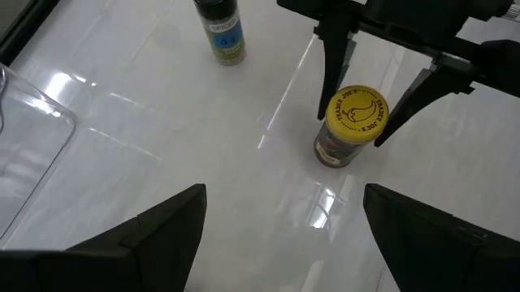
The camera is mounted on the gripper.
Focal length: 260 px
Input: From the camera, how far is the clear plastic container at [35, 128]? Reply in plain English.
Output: About 35.0 cm.
